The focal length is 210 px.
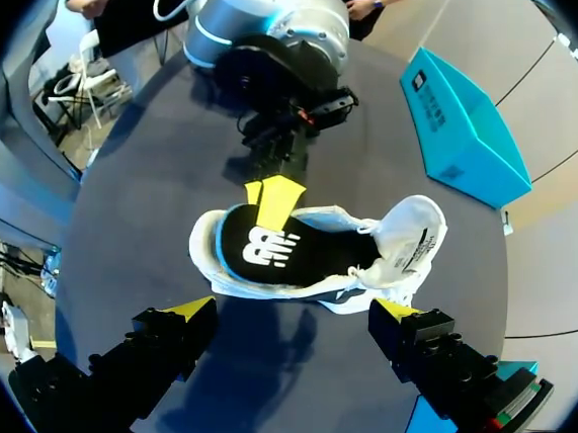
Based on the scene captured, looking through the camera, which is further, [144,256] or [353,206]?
[353,206]

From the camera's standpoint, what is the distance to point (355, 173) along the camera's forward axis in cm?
32.3

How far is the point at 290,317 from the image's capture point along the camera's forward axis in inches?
9.40

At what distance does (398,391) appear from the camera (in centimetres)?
21.1

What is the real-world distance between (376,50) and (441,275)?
753 millimetres

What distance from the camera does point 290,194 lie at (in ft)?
0.511

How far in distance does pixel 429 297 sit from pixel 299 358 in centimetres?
22.3

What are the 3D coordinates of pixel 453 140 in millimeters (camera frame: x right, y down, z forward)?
(289, -138, 275)

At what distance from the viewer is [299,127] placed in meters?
0.162

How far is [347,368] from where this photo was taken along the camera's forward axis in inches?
8.71

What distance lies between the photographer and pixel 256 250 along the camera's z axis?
0.492ft

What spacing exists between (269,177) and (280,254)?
0.059m

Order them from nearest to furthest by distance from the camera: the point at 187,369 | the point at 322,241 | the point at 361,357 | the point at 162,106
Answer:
the point at 187,369 → the point at 322,241 → the point at 361,357 → the point at 162,106

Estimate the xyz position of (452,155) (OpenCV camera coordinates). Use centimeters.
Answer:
(28.6, -11.1, 28.1)

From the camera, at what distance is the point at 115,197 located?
254 millimetres

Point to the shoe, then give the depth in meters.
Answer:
[402,238], 0.150 meters

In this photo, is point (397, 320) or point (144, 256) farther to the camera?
point (144, 256)

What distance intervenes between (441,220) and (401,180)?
25.5 centimetres
